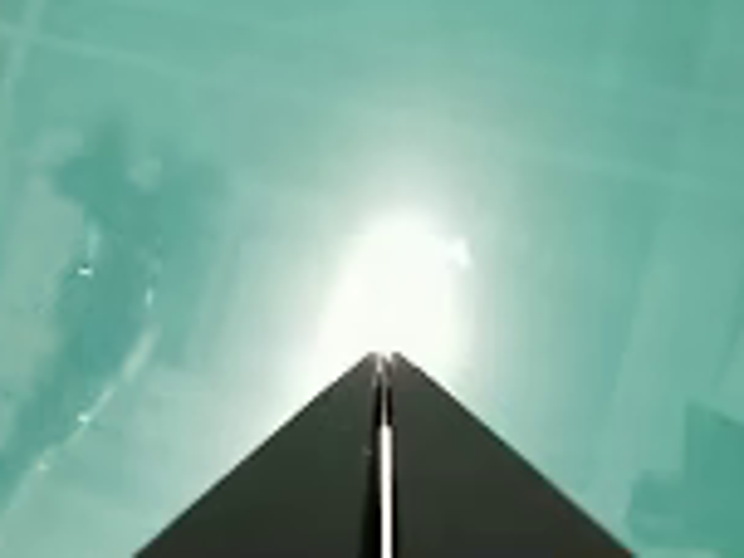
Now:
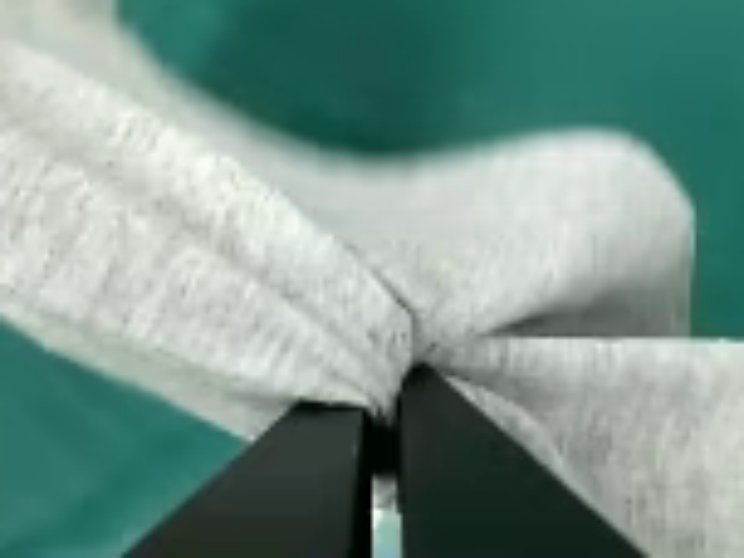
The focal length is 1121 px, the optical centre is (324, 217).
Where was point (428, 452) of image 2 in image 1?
on the gripper
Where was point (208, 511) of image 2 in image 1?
on the gripper
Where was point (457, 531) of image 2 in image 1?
on the gripper
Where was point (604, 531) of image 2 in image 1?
on the gripper
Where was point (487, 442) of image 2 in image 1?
on the gripper
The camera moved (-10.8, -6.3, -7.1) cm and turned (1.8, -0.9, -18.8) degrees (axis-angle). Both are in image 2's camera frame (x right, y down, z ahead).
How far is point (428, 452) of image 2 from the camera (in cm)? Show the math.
Same point in image 1: it moves with the camera, so can't triangulate
Depth by eye: about 13.0 cm
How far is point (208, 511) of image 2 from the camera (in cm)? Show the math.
Same point in image 1: it moves with the camera, so can't triangulate
Depth by eye: about 11.5 cm
